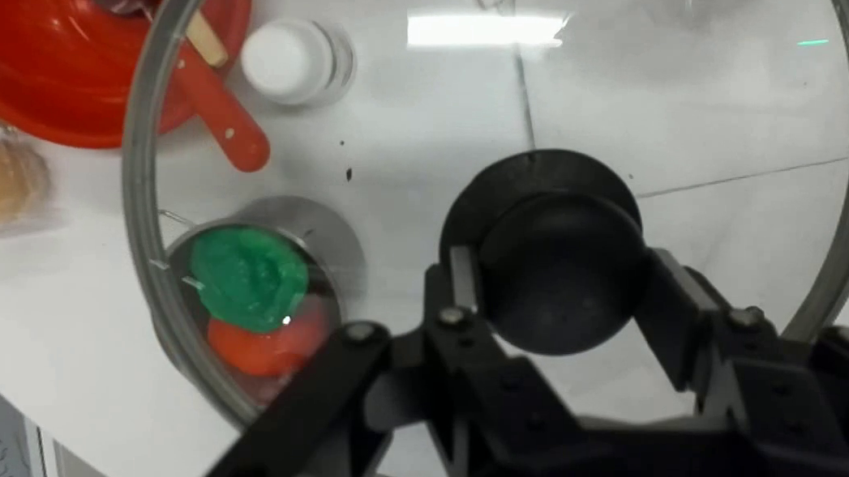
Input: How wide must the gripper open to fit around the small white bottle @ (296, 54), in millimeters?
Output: 38 millimeters
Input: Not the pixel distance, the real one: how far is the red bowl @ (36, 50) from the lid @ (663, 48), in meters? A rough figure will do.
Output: 0.33 meters
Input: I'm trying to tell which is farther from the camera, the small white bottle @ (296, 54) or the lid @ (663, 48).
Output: the lid
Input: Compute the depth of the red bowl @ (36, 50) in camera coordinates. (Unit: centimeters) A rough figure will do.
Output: 32 centimeters
